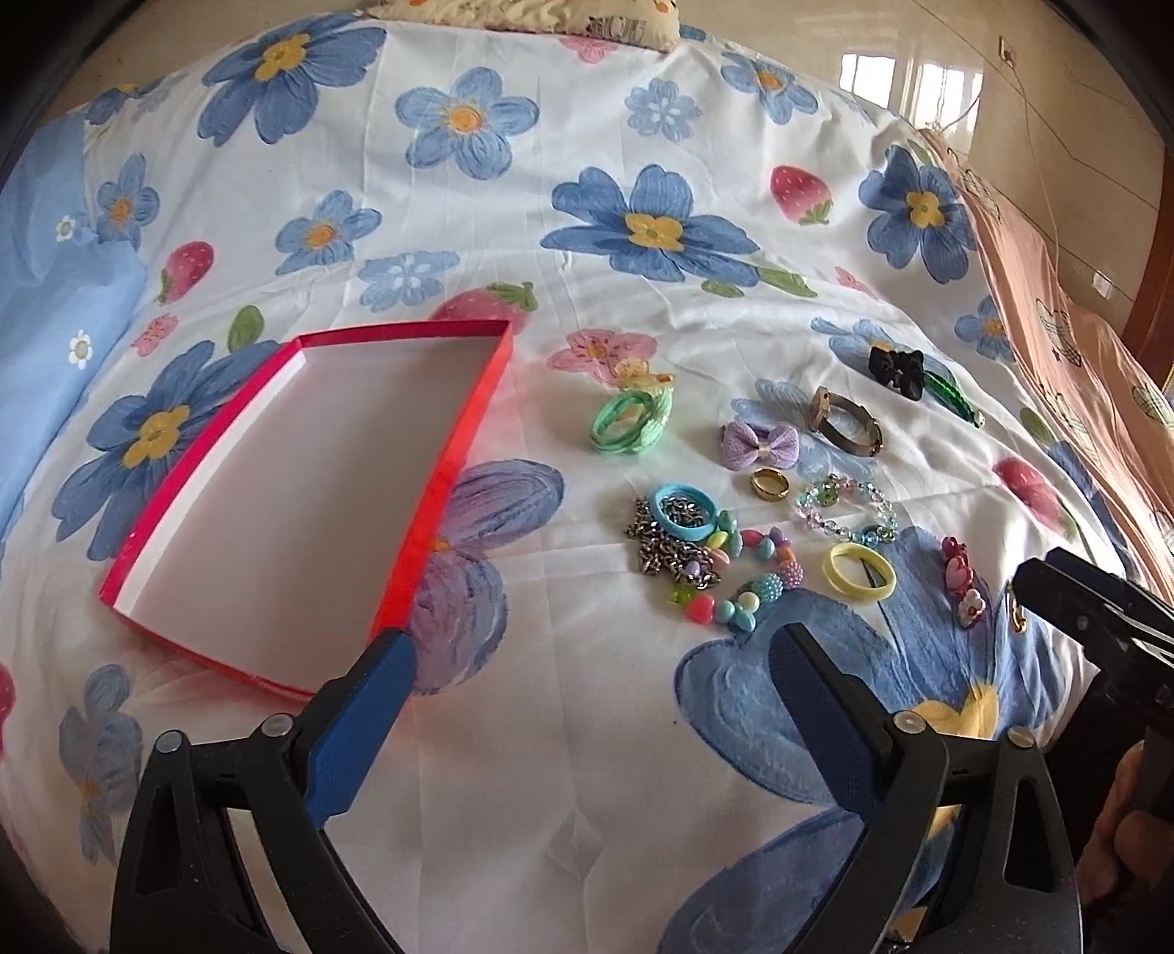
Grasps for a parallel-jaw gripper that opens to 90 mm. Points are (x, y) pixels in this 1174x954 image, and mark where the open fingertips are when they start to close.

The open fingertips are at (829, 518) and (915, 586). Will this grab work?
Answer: No

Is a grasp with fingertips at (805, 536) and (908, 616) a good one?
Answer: Yes

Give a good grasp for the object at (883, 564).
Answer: [[809, 542], [904, 609]]

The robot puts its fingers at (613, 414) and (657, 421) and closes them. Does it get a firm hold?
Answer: No

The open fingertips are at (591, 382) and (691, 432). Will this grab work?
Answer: Yes

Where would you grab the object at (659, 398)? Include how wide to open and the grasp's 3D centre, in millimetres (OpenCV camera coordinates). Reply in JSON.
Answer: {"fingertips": [[594, 403], [686, 423]], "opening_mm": 59, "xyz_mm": [28, -55, 274]}

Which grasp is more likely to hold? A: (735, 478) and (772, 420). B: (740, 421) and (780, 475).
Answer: B

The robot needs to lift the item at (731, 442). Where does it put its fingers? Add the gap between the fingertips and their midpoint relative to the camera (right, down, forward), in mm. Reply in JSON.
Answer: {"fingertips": [[710, 443], [801, 449]], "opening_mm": 62, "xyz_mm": [100, -35, 264]}

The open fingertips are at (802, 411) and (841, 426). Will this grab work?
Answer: No

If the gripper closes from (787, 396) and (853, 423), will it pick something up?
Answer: Yes

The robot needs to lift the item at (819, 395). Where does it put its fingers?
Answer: [[801, 404], [839, 415]]

